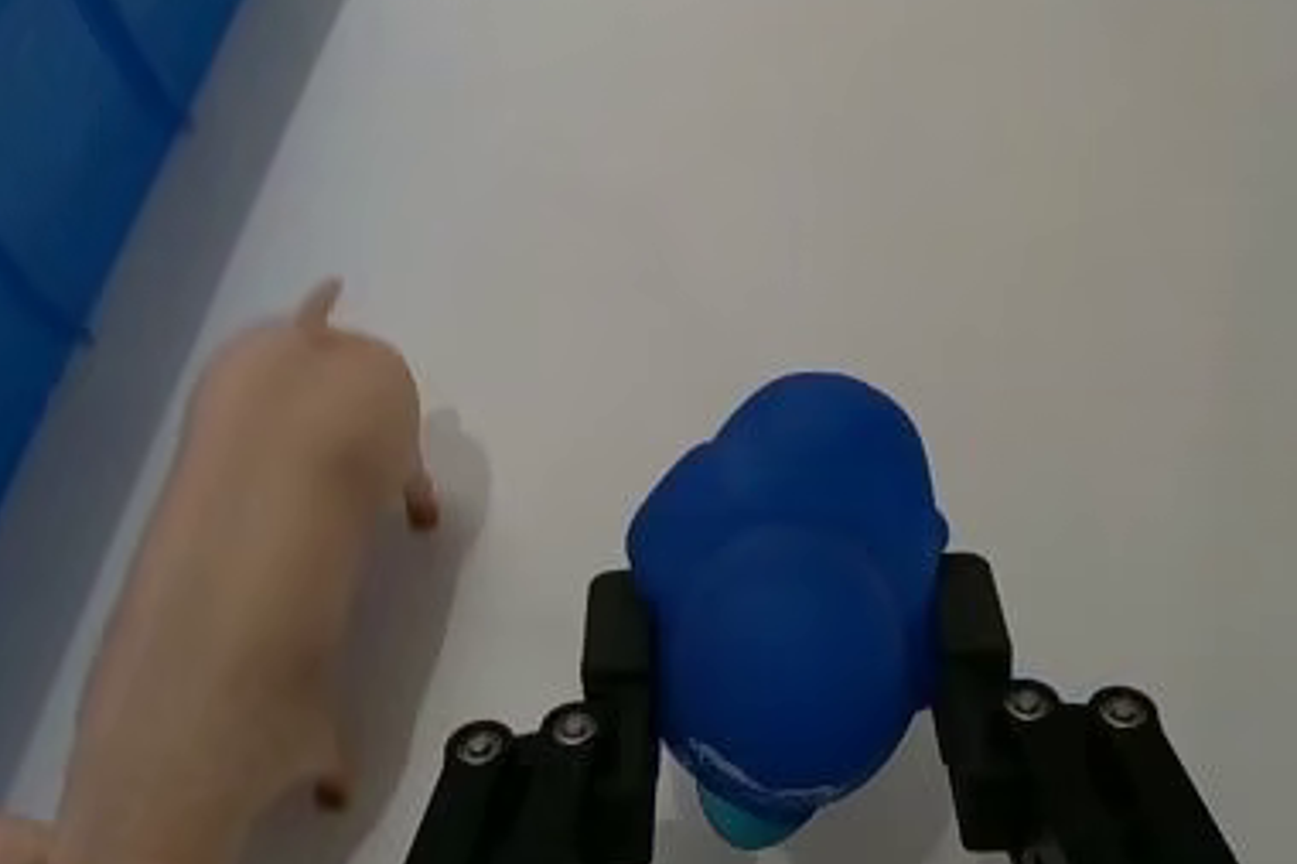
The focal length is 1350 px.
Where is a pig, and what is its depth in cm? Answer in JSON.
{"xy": [230, 619], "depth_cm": 16.7}
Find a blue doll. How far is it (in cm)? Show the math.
Location: (790, 585)
Endpoints: (656, 635), (938, 578)
Apparent size = sqrt((938 - 656)**2 + (635 - 578)**2) = 288 px
True size ~ 3.4 cm
Depth = focal length * true size / apparent size = 1350 * 3.4 / 288 = 15.9 cm
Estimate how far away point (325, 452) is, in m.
0.180
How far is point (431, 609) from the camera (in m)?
0.213
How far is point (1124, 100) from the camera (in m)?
0.271
